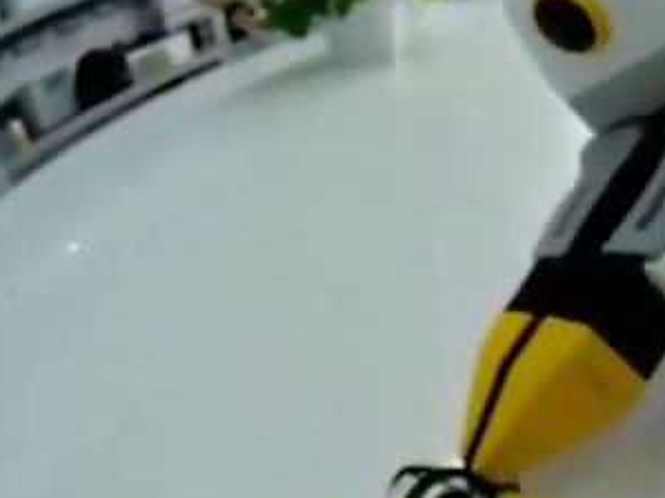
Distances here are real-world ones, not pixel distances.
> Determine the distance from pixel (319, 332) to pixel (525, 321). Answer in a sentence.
I get 11.2 centimeters.
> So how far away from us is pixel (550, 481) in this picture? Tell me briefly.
Maybe 12.6 centimeters.
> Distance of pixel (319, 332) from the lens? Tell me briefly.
21.9 centimeters, roughly.
